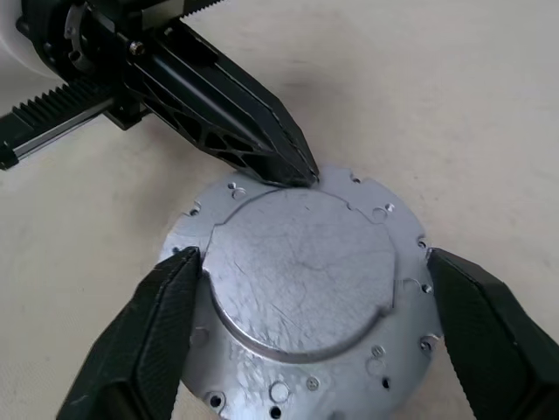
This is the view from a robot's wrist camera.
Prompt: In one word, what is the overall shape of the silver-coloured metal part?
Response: Circular

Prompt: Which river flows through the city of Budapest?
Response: The Danube

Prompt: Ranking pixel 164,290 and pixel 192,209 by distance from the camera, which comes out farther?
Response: Pixel 192,209.

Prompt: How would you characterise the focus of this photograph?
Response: The image is somewhat soft, although the main objects remain clearly recognisable.

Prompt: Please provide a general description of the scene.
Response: A flat, round, silver-coloured metal part with small holes around its rim lies on a pale surface. Two dark gripper fingers reach in from the lower left and lower right. A black mechanical device with a tapered, pointed end extends from the upper left and meets the edge of the metal part.

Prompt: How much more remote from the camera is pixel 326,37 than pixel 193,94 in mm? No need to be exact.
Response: 112 mm.

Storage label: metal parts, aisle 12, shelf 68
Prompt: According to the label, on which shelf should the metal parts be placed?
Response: Shelf 68

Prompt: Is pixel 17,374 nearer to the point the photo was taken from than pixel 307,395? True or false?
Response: False.

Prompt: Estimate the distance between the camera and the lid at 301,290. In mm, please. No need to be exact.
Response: 94 mm.

